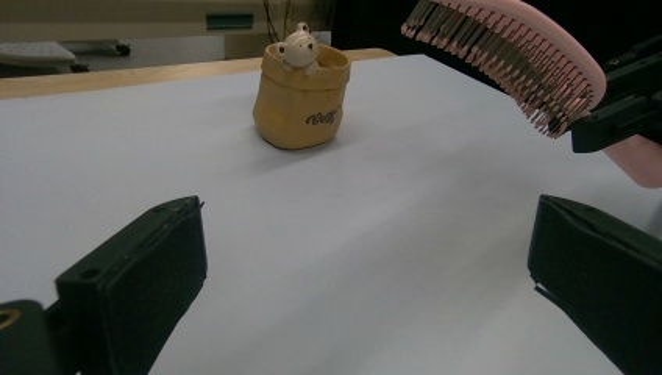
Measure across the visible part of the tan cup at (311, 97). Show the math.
Physical span ~ 7.3 cm
Edges: (260, 89), (341, 103)
Apparent span = sqrt((341 - 260)**2 + (103 - 89)**2) = 82 px
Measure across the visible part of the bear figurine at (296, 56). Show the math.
Physical span ~ 3.2 cm
Edges: (284, 68), (315, 39)
Apparent span = sqrt((315 - 284)**2 + (68 - 39)**2) = 42 px
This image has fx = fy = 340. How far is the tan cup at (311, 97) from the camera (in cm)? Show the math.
Distance = focal length * physical span / apparent span = 340 * 7.3 / 82 = 30.3 cm
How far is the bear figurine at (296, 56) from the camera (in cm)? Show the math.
Distance = focal length * physical span / apparent span = 340 * 3.2 / 42 = 25.9 cm
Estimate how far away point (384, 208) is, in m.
0.27
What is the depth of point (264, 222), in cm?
23.8
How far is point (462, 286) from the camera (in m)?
0.23
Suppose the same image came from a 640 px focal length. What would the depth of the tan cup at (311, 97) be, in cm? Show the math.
Distance = focal length * physical span / apparent span = 640 * 7.3 / 82 = 57.0 cm
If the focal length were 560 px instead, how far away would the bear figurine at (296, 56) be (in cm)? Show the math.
Distance = focal length * physical span / apparent span = 560 * 3.2 / 42 = 42.7 cm
